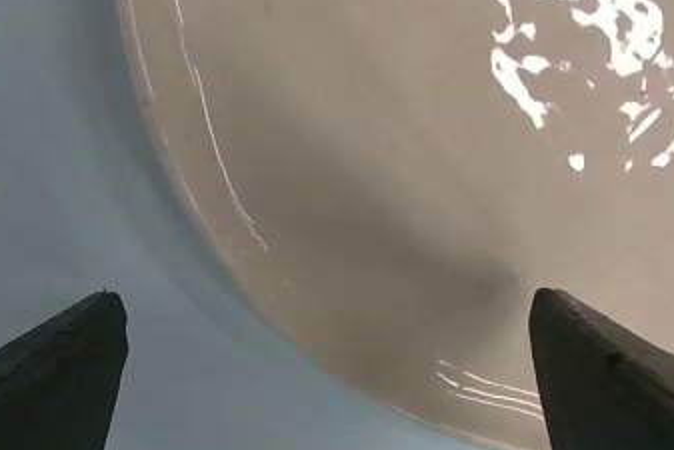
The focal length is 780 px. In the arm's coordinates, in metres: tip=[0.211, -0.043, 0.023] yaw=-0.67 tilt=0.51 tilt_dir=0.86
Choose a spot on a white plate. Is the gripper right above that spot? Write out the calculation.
White plate: at (485, 9)
Where the gripper would land: (324, 284)
Gap right in the image ≈ 0.030 m
Gap up in the image ≈ 0.054 m
Image right, in the arm's axes = (cos(yaw), sin(yaw)) = (cos(-0.67), sin(-0.67)) = (0.784, -0.621)
Image up, in the arm's axes = (-sin(yaw), cos(yaw)) = (0.621, 0.784)
Move = gap right · image right + gap up · image up = 0.030 · (0.784, -0.621) + 0.054 · (0.621, 0.784) = (0.057, 0.024) m
Goal = tip + move = (0.211, -0.043) + (0.057, 0.024) = (0.268, -0.019) m
Length of the move = √(0.057² + 0.024²) = 0.062 m
Lined up (within 0.02 m)? 0.062 ≥ 0.02, so no
